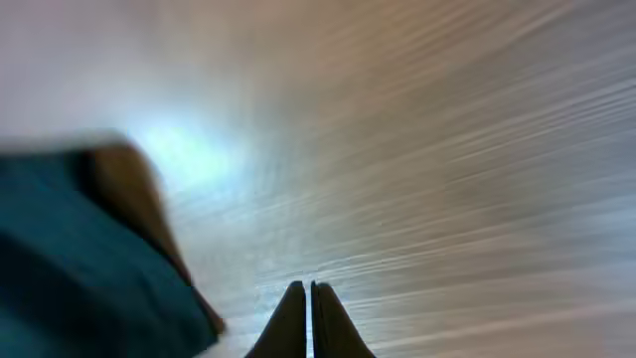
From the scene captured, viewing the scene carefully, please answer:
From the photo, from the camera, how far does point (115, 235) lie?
0.21 metres

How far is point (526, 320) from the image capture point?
147mm

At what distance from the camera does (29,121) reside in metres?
0.21

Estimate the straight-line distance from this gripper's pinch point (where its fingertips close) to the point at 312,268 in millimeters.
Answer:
80

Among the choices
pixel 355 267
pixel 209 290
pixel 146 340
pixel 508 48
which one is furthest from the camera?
pixel 146 340

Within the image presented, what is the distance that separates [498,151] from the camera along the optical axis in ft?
0.43

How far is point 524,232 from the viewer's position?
0.14 meters

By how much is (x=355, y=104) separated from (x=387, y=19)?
0.04 meters

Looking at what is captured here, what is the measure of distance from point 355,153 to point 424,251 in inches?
2.24

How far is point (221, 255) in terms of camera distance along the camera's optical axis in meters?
0.19

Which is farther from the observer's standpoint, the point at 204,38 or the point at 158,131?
the point at 158,131

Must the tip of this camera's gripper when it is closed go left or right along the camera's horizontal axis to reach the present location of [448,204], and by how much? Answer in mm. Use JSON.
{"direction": "right", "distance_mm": 60}

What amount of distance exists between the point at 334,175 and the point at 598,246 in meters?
0.11

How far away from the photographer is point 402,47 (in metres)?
0.13

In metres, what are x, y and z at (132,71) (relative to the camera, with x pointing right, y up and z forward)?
(-0.099, 0.058, 0.174)

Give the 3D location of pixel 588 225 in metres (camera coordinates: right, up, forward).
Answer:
(0.112, -0.019, 0.130)

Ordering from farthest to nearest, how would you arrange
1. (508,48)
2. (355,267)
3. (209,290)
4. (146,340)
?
(146,340) → (209,290) → (355,267) → (508,48)

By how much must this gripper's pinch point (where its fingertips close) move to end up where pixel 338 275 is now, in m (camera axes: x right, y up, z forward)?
(0.013, -0.016, 0.075)

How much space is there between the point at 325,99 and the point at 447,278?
10.2 centimetres

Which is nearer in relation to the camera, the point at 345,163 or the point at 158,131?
the point at 345,163

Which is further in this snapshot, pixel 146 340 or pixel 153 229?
pixel 146 340

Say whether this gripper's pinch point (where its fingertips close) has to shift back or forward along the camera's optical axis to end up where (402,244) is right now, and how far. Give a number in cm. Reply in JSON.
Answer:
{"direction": "forward", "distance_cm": 6.0}

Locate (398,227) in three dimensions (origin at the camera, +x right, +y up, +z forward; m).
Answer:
(0.040, -0.023, 0.153)

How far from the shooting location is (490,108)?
12.9 cm

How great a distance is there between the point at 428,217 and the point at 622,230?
73 millimetres

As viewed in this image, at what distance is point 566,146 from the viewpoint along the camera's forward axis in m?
0.12

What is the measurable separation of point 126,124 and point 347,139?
12.9 cm
